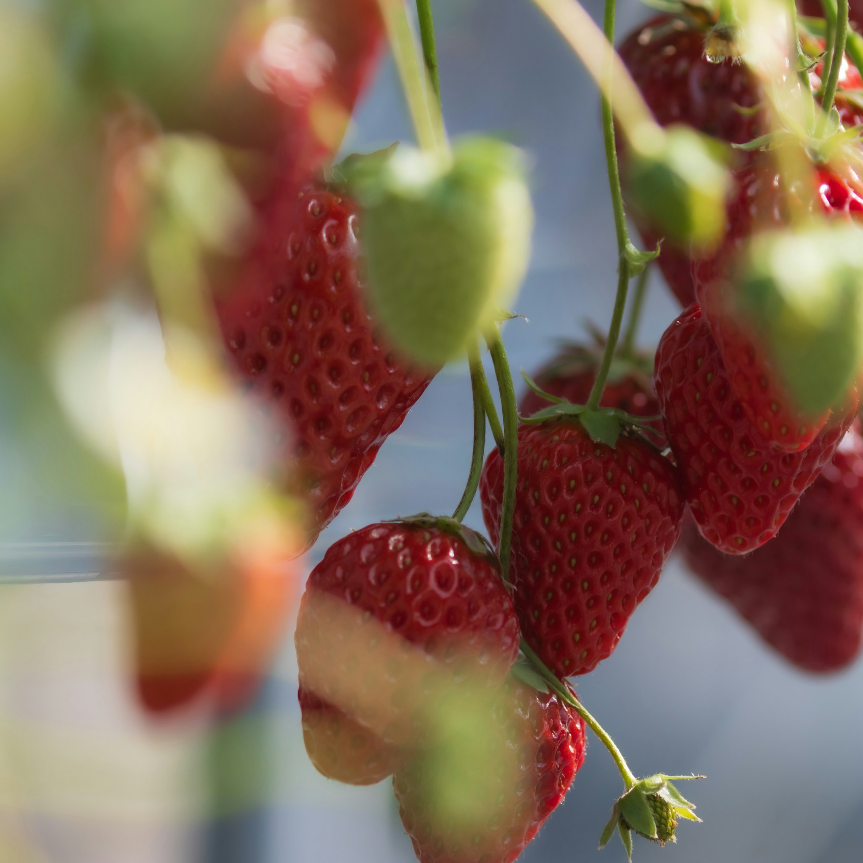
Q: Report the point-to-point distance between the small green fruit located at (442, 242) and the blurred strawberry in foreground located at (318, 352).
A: Approximately 65 mm.
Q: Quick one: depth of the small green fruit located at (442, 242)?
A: Approximately 171 mm.
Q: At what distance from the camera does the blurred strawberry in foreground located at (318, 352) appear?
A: Approximately 231 mm.
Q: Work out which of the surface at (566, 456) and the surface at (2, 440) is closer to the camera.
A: The surface at (2, 440).
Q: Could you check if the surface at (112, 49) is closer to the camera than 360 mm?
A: Yep.
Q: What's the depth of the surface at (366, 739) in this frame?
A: Approximately 233 mm.
